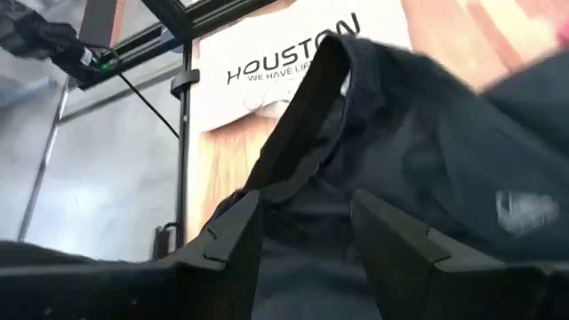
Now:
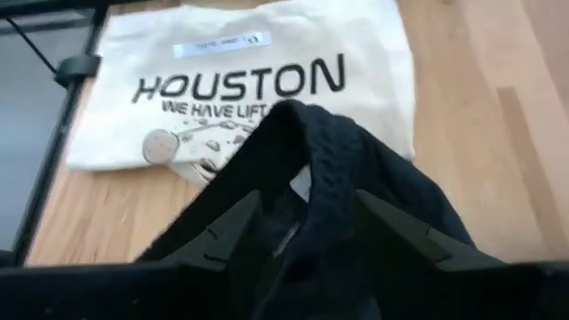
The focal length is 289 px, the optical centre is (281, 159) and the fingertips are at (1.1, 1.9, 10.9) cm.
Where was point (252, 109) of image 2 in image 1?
[304, 65]
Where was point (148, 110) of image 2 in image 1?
[239, 84]
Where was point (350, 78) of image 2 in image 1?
[363, 25]
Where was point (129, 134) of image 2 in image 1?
[230, 101]
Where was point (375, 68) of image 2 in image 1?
[377, 13]
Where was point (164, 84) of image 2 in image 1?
[244, 68]
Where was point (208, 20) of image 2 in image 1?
[261, 22]
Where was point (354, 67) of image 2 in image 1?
[363, 17]
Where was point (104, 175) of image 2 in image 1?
[219, 130]
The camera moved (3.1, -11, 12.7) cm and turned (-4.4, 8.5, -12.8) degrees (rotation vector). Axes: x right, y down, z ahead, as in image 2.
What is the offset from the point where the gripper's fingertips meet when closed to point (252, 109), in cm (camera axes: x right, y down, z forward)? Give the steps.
In image 1: (304, 65)
Lens distortion: small
Corrected for the turn = (304, 65) rotated by (4.4, -8.5, 12.8) degrees = (285, 43)
Parallax in y = 43 - 109 = -66 px
Pixels from centre = 43 - 159 = -116 px
Depth = (focal length × move down - pixels from centre × move ahead) / parallax = (289 × (-11) - (-116) × 12.7) / (-66) = (-3179 - (-1473.2)) / (-66) = -1705.8 / (-66) = 25.8 cm
Right of the camera = (x - centre x) × depth / focal length = (252 - 281) × 25.8 / 289 = -2.6 cm
Down from the camera = (y - centre y) × depth / focal length = (109 - 159) × 25.8 / 289 = -4.5 cm
From the fingertips = (right, down, depth) - fingertips = (-2.6, -4.5, 25.8) - (1.1, 1.9, 10.9) = (-3.7, -6.4, 14.9) cm
Between the fingers? no
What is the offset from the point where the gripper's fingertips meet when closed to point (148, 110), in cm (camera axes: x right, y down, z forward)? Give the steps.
In image 1: (239, 84)
Lens distortion: small
Corrected for the turn = (239, 84) rotated by (4.4, -8.5, 12.8) degrees = (214, 44)
Parallax in x = 214 - 148 = 66 px
Pixels from centre = 214 - 281 = -67 px
Depth = (focal length × move right - pixels from centre × move ahead) / parallax = (289 × 3.1 - (-67) × 12.7) / 66 = (895.9 - (-850.9)) / 66 = 1746.8 / 66 = 26.5 cm
Right of the camera = (x - centre x) × depth / focal length = (148 - 281) × 26.5 / 289 = -12.2 cm
Down from the camera = (y - centre y) × depth / focal length = (110 - 159) × 26.5 / 289 = -4.5 cm
From the fingertips = (right, down, depth) - fingertips = (-12.2, -4.5, 26.5) - (1.1, 1.9, 10.9) = (-13.3, -6.4, 15.6) cm
Between the fingers? no
